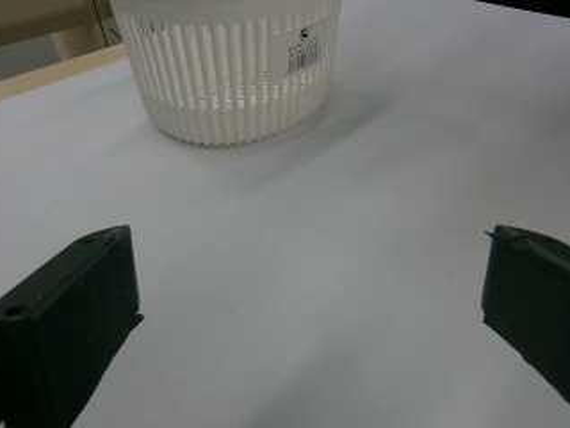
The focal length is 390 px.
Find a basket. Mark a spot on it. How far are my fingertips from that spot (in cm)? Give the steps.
Where the fingertips would meet: pixel (314, 236), depth ≈ 11.2 cm
Basket: pixel (227, 66), depth ≈ 22.5 cm
Forward = object depth - fingertip depth = 22.5 - 11.2 = 11.3 cm
Right of the fingertips ≈ -4.0 cm
Down from the fingertips ≈ -9.2 cm
Total distance = √(forward² + right² + down²) = √(11.3² + (-4.0)² + (-9.2)²) = 15.1 cm
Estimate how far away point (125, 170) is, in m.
0.250
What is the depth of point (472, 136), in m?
0.279
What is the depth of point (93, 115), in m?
0.302
